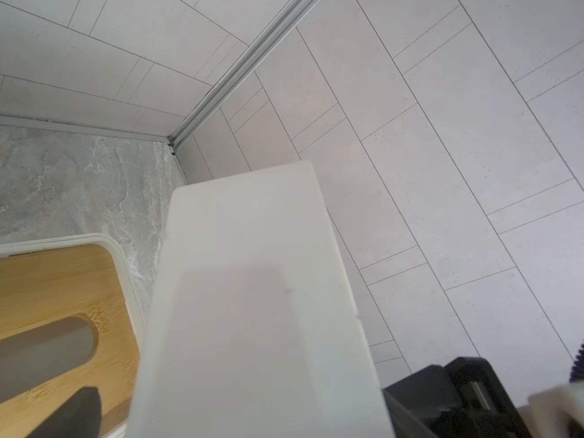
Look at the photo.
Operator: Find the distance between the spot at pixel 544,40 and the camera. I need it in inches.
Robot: approximately 22.8 inches
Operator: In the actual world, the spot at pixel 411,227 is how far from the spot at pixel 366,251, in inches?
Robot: approximately 4.0 inches
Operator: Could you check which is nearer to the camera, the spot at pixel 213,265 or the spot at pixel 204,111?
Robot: the spot at pixel 213,265
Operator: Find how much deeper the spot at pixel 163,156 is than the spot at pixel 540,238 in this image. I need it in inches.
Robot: approximately 6.1 inches
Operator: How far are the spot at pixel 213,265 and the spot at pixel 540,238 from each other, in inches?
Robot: approximately 26.4 inches
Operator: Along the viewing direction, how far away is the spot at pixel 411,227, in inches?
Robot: approximately 26.6 inches
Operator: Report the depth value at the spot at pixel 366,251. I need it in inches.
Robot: approximately 28.1 inches
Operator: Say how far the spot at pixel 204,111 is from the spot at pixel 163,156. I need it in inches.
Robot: approximately 6.5 inches
